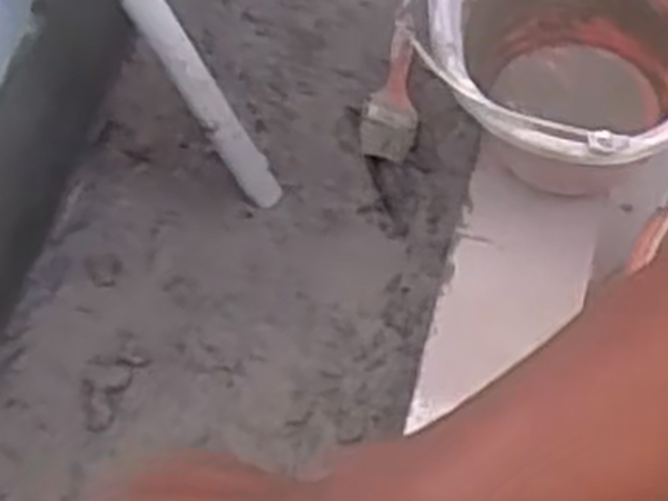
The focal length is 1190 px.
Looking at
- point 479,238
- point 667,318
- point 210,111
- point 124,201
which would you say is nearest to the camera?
point 667,318

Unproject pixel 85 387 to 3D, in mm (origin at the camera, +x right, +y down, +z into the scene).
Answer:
(-223, 124, 1121)

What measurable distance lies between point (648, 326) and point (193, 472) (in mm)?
155

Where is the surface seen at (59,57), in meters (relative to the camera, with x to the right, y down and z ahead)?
(-0.276, -0.196, 1.232)

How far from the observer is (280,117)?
121.9 centimetres

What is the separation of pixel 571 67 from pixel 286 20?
0.354 meters

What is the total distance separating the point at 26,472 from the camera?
1112mm

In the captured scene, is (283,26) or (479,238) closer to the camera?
(479,238)

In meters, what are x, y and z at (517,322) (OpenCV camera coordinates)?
(0.152, 0.060, 0.982)

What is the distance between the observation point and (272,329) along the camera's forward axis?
3.714 ft

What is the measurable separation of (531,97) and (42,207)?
53.0cm

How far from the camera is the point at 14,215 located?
4.146 ft

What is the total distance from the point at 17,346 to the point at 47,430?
0.312 feet

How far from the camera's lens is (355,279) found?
3.735ft

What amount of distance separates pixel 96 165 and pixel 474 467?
0.976m

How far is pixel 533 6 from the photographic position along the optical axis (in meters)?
0.989

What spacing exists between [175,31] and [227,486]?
0.703m

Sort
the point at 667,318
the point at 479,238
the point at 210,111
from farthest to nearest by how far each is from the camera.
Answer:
the point at 210,111 → the point at 479,238 → the point at 667,318

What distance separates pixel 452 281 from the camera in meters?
0.978

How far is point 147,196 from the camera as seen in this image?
122.3 centimetres

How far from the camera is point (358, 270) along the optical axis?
114.2 centimetres

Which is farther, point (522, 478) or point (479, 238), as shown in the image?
point (479, 238)

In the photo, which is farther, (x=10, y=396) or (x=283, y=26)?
(x=283, y=26)
